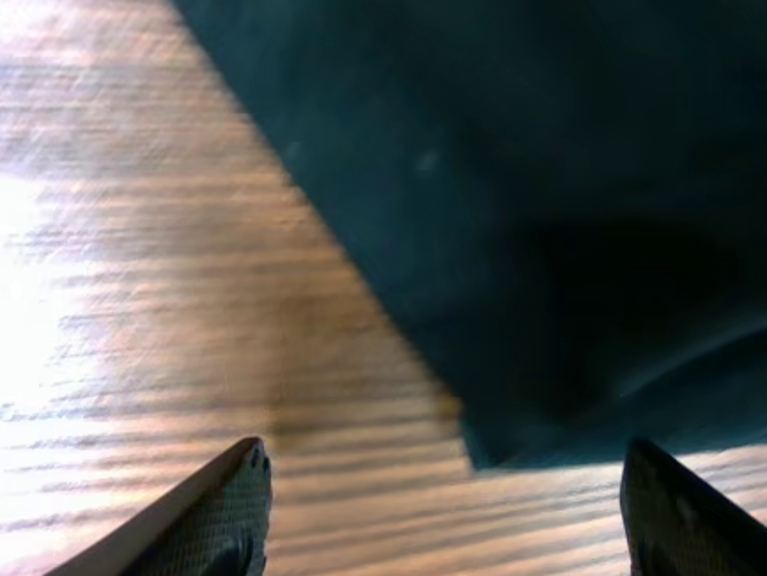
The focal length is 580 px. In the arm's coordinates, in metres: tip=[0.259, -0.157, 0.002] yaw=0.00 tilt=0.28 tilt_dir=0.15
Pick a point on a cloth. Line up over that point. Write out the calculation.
Cloth: pixel (636, 146)
Going straight down, the gripper lands at: (421, 406)
Offset right in the picture ≈ 0.040 m
Offset up in the picture ≈ 0.048 m
Picture right, in the arm's axes = (cos(yaw), sin(yaw)) = (cos(0.00), sin(0.00)) = (1.000, 0.000)
Picture up, in the arm's axes = (-sin(yaw), cos(yaw)) = (0.000, 1.000)
Move = offset right × picture right + offset up × picture up = 0.040 × (1.000, 0.000) + 0.048 × (0.000, 1.000) = (0.040, 0.048) m
Goal = tip + move = (0.259, -0.157) + (0.040, 0.048) = (0.299, -0.109) m
Distance to move = √(0.040² + 0.048²) = 0.062 m
Lined up before moving (within 0.02 m)? 0.062 ≥ 0.02, so no
